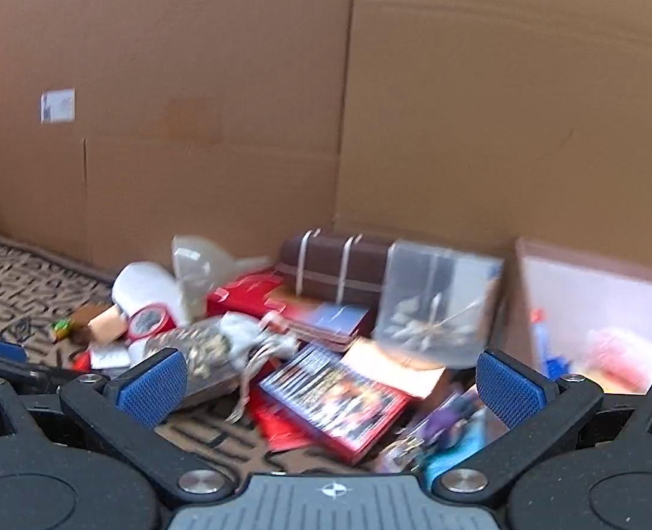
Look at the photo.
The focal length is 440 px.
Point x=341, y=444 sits 28.0 centimeters from the camera.
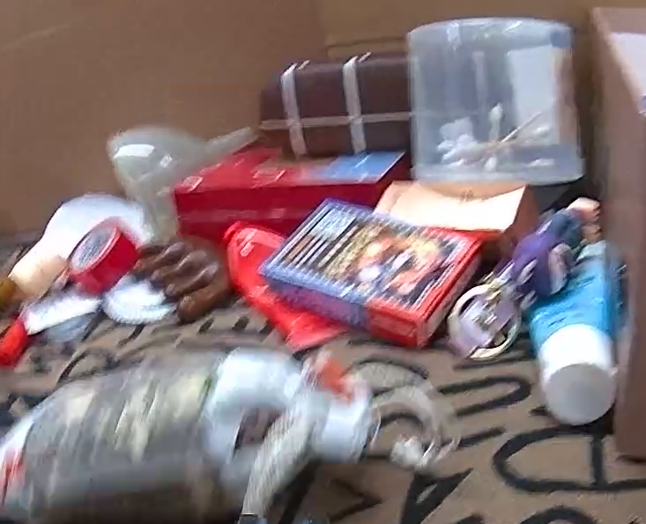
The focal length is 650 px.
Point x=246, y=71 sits 46.4 centimeters from the camera.
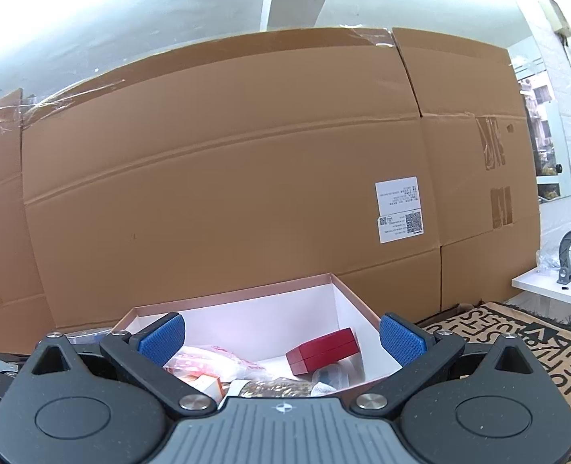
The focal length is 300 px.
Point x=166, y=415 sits 5.0 centimeters from the camera.
